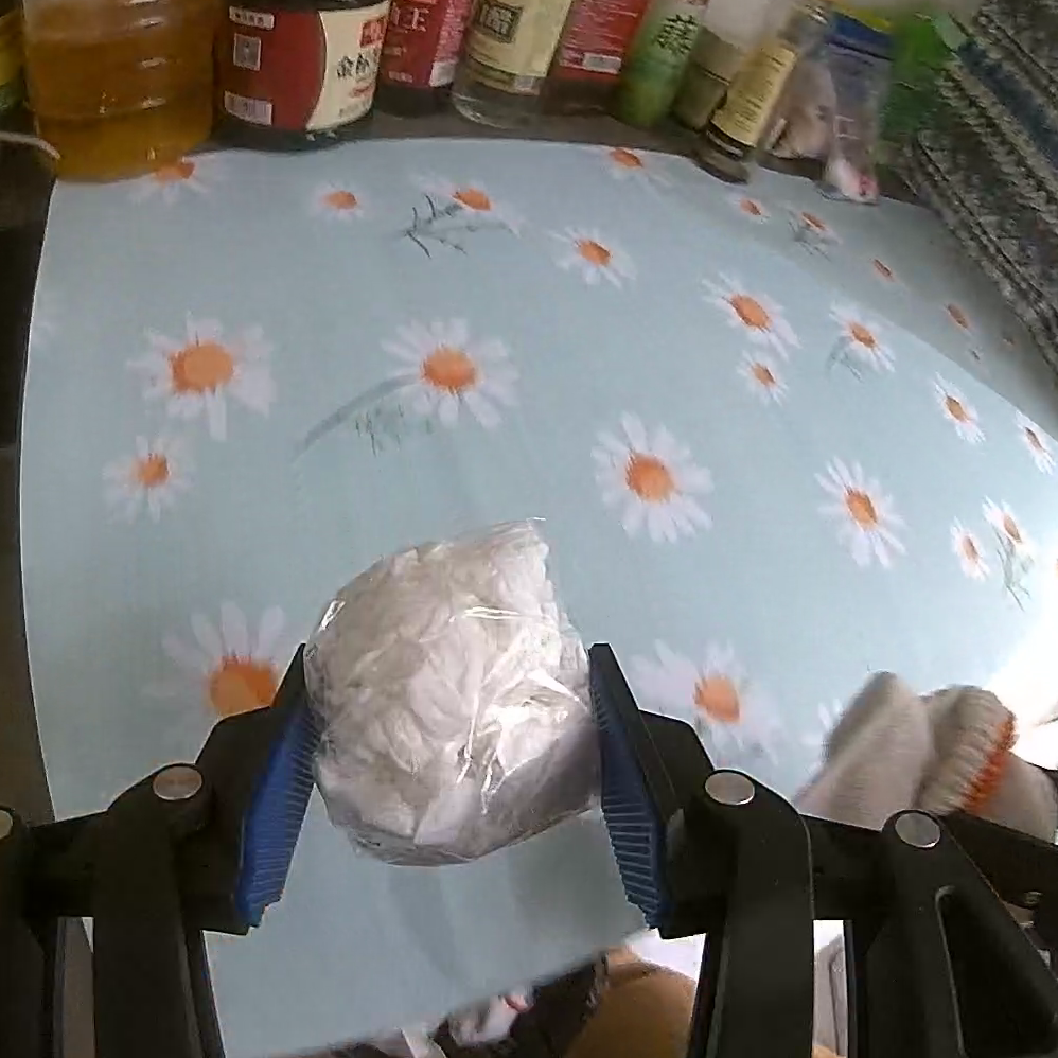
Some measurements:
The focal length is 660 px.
**Could you tell me the width of the crumpled white plastic wad? Reply in plain English.**
Somewhere near 43 millimeters.

**I need to know which is nearer the camera, the glove or the daisy-print counter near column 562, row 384. Reply in plain English.**
The glove is in front.

**What's the as-the-crow-flies distance from the crumpled white plastic wad near column 451, row 709 to the daisy-print counter? Reply in plain English.**
Roughly 225 millimeters.

